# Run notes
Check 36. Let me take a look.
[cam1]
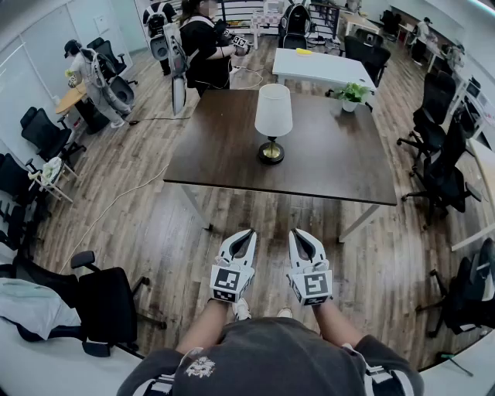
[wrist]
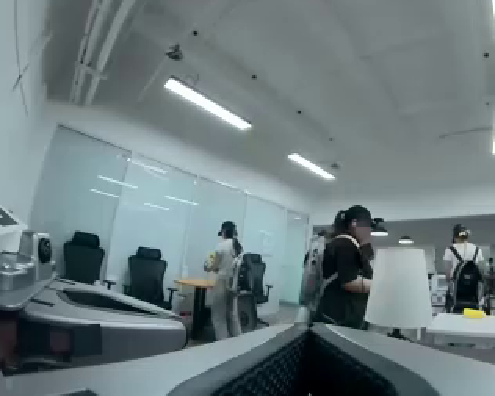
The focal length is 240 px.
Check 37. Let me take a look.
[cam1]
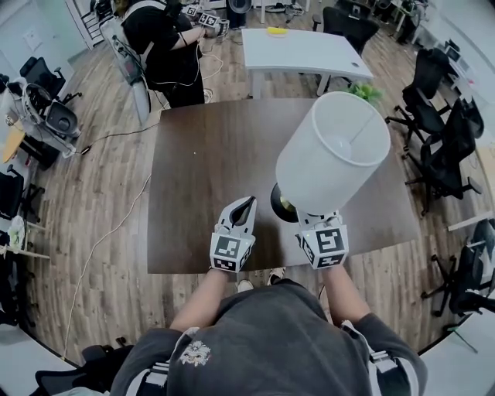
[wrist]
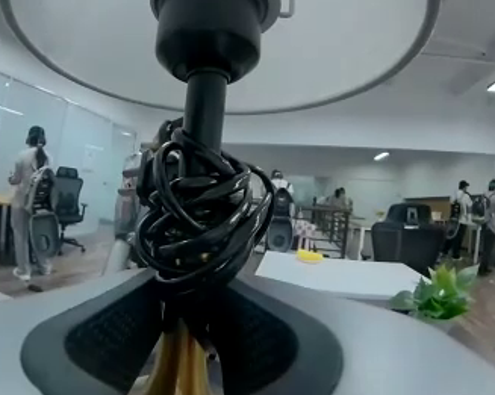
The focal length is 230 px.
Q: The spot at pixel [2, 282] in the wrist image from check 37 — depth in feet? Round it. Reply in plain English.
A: The camera is 5 feet from the spot at pixel [2, 282] in the wrist image from check 37.
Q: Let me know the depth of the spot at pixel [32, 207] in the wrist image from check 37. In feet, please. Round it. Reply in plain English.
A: Roughly 5 feet from the viewpoint.
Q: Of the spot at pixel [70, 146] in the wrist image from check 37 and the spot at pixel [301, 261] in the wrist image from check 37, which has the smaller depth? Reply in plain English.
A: Going with the spot at pixel [301, 261] in the wrist image from check 37.
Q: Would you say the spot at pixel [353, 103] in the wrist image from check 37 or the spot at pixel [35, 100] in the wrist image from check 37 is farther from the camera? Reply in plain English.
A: The spot at pixel [353, 103] in the wrist image from check 37, by depth.
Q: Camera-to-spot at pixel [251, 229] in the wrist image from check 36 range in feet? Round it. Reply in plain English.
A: Approximately 15 feet.
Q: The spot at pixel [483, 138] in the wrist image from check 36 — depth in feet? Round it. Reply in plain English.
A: Close to 9 feet.
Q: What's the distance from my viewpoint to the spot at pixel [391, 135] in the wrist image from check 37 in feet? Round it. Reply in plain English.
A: 13 feet.
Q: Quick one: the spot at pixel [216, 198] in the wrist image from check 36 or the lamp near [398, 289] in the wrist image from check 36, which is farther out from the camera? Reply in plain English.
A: The spot at pixel [216, 198] in the wrist image from check 36 is further.
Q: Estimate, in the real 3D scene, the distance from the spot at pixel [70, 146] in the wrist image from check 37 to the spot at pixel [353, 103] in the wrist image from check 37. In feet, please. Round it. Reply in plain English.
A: Just about 17 feet.
